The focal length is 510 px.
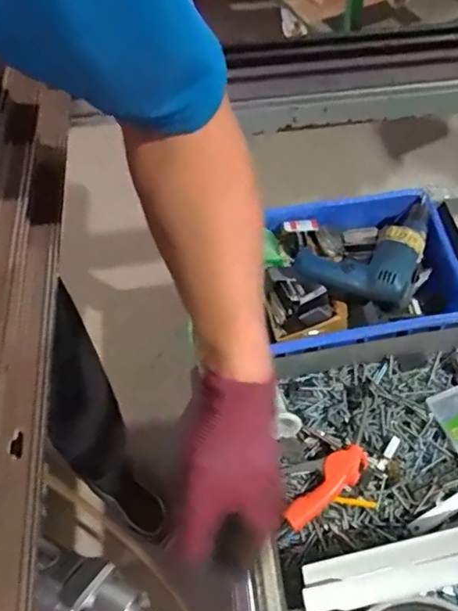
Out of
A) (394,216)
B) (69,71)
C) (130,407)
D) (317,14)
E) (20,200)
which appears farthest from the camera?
(317,14)

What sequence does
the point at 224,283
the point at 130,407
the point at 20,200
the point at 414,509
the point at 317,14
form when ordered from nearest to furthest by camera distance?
the point at 224,283 → the point at 20,200 → the point at 414,509 → the point at 130,407 → the point at 317,14

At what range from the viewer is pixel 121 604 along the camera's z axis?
38.9cm

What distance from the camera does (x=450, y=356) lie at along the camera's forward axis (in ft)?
2.580

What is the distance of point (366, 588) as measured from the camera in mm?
560

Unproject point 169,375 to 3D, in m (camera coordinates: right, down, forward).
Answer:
(-0.160, 0.199, 1.461)

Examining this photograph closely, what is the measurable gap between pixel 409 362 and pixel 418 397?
0.063m

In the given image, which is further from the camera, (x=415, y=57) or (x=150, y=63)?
(x=415, y=57)

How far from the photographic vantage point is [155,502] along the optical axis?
1.142 metres

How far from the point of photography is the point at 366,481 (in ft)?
2.298

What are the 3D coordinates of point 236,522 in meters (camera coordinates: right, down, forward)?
(0.006, 0.155, 0.359)

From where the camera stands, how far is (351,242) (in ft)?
2.831

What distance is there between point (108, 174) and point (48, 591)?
107.4 cm

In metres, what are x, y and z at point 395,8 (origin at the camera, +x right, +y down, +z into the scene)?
(0.770, -1.354, 2.335)

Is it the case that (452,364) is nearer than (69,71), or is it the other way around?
(69,71)

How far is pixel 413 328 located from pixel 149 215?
47.1 centimetres

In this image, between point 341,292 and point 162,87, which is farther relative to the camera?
point 341,292

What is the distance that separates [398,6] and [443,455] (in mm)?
2316

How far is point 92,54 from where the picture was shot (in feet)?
0.996

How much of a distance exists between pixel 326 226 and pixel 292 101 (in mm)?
232

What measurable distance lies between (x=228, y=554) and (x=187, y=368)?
3.603ft

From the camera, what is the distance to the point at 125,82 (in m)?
0.327

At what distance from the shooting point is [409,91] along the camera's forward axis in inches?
29.52
